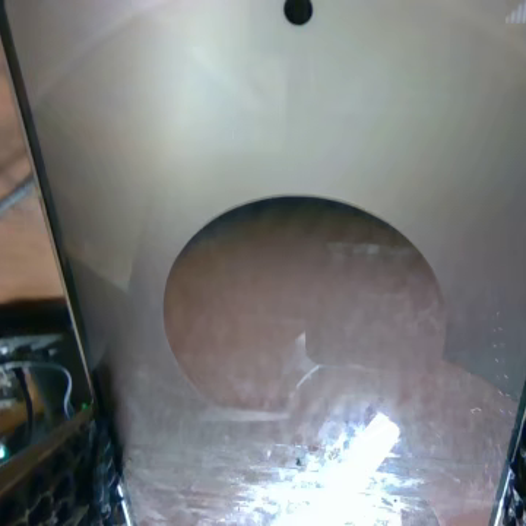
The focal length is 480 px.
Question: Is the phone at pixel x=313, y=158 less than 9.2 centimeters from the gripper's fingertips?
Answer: Yes

